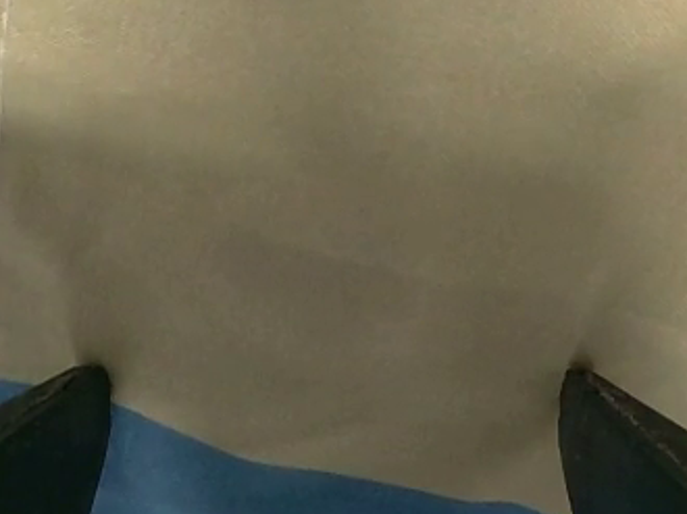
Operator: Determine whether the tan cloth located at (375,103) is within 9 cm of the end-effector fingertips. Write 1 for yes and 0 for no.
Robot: 1
